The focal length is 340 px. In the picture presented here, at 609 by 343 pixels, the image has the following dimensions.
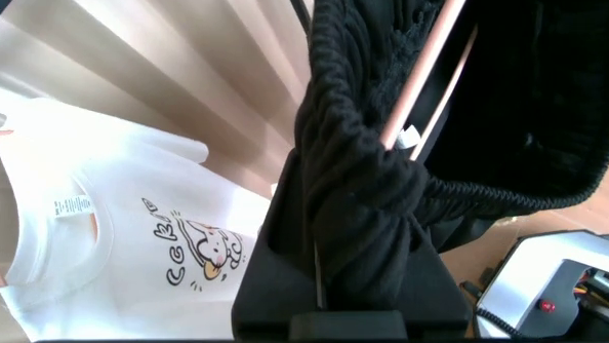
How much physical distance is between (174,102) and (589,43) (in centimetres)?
74.5

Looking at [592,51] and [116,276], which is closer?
[592,51]

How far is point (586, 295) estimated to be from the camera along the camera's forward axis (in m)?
0.89

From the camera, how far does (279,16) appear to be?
93.6cm

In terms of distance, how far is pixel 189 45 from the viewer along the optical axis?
748 mm

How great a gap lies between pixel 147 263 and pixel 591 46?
505 millimetres

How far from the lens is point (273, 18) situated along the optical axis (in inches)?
36.75

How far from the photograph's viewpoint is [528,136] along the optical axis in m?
0.19

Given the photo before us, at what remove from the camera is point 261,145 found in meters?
1.07

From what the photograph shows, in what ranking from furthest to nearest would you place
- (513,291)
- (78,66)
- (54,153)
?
1. (513,291)
2. (78,66)
3. (54,153)

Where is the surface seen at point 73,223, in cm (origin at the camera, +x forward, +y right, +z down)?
(39.0, -26.9, 6.0)

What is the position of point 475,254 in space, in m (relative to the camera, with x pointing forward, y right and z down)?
(1.124, 0.583, 0.280)

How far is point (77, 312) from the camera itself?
1.069 feet

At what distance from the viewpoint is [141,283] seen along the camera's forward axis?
0.44m

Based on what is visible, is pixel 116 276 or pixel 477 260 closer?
pixel 116 276

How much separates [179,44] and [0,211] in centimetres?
48.5

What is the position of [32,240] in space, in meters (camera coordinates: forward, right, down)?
(0.337, -0.273, 0.070)

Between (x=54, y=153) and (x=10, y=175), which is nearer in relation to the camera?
(x=10, y=175)

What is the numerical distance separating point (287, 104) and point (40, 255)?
84.4 centimetres

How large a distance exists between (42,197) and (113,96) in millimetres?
352

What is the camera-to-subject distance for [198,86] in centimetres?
78.0

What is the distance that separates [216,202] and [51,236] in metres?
0.44

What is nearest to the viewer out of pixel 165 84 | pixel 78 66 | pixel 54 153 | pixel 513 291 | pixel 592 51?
pixel 592 51
